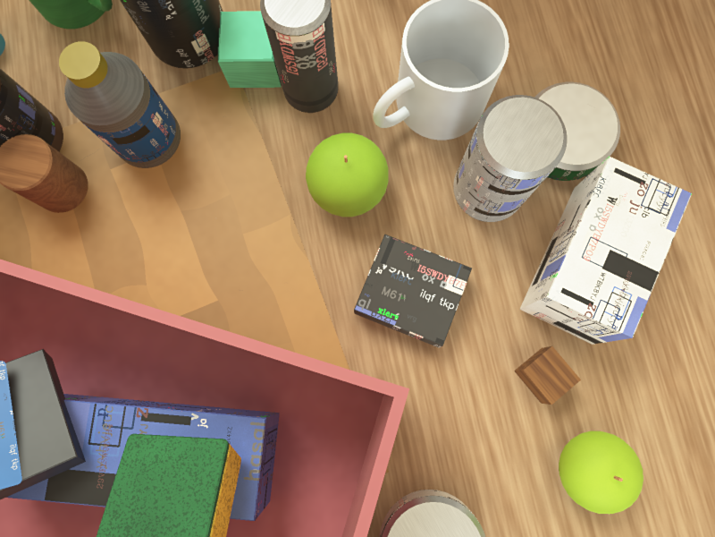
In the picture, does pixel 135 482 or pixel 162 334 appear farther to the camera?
pixel 162 334

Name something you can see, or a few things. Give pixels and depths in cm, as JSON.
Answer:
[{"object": "cylinder", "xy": [41, 174], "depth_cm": 47.3}, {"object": "bottle", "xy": [119, 105], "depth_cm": 44.6}, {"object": "block", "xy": [547, 375], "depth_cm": 47.5}, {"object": "mug", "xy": [449, 60], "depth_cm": 55.9}]

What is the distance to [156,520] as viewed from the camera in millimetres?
359

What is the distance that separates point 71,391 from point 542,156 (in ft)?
1.424

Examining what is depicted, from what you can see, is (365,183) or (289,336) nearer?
(365,183)

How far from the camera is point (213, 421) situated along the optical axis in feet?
1.403

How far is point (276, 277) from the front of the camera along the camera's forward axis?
52.2 centimetres

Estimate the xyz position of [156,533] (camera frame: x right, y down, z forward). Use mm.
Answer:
(-123, 163, 354)

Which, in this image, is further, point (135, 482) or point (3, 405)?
point (3, 405)

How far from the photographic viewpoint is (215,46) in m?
0.550

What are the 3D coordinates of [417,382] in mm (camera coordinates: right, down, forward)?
(53, 100, 505)

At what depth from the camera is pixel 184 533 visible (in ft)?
1.157

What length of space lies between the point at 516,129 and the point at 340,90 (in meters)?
0.205

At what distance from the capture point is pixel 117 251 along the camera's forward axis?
52.8 centimetres

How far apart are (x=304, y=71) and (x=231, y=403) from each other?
0.287m

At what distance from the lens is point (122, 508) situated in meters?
0.365

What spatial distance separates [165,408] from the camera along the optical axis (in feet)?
1.421

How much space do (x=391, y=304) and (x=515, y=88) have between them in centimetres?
24.9
